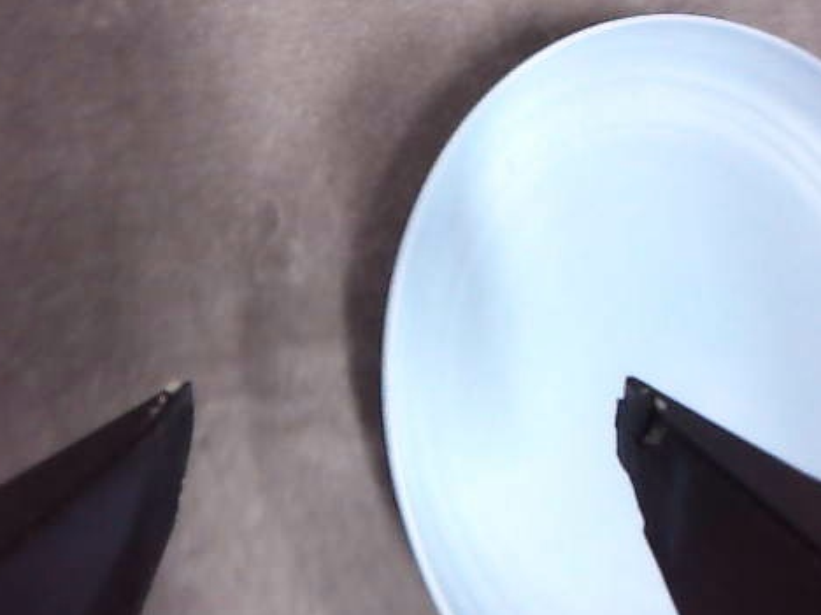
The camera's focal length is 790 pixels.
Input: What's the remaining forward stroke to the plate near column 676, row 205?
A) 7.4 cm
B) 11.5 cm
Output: B
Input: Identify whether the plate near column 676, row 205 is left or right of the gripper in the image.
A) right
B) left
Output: A
